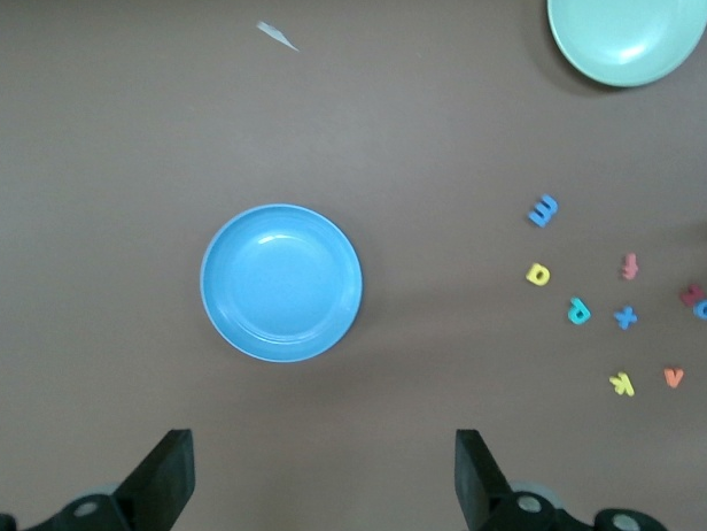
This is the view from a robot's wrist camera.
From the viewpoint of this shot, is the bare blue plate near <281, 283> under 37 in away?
yes

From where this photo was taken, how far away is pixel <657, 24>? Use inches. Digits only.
21.7

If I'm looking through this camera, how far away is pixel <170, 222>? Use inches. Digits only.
22.0

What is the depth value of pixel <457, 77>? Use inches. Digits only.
21.8

